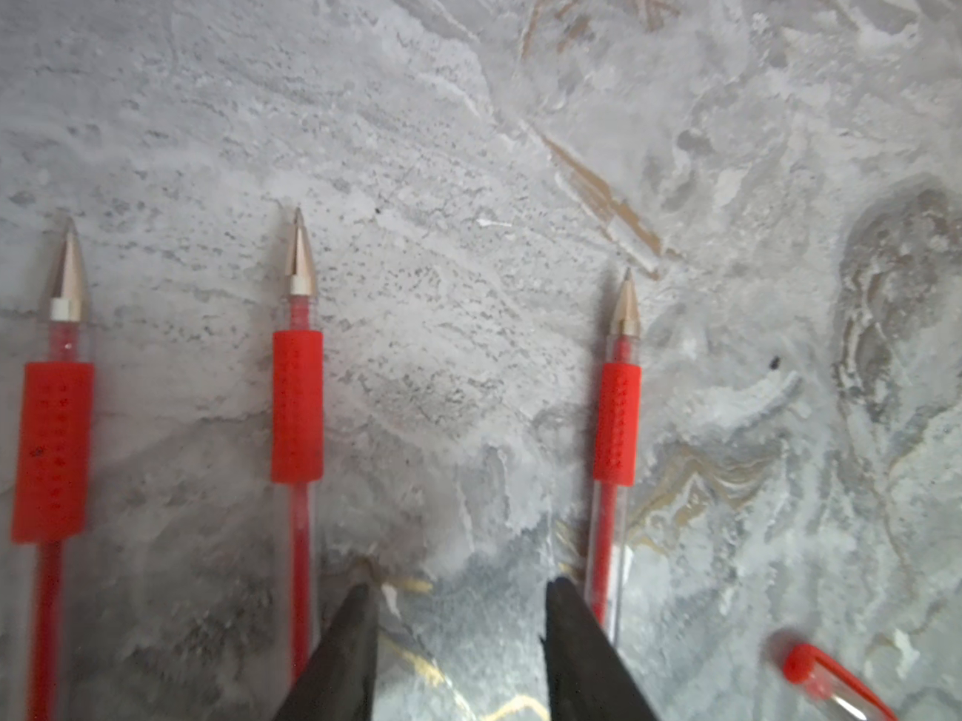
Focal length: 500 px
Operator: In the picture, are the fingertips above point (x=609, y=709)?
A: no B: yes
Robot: B
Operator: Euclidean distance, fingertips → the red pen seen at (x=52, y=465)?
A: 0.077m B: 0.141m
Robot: A
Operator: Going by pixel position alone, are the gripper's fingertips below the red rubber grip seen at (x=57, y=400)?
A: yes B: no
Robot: A
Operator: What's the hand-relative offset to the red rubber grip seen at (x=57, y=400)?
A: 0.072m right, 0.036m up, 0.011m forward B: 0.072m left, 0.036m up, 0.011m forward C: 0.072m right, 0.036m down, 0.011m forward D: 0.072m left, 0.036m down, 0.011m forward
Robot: B
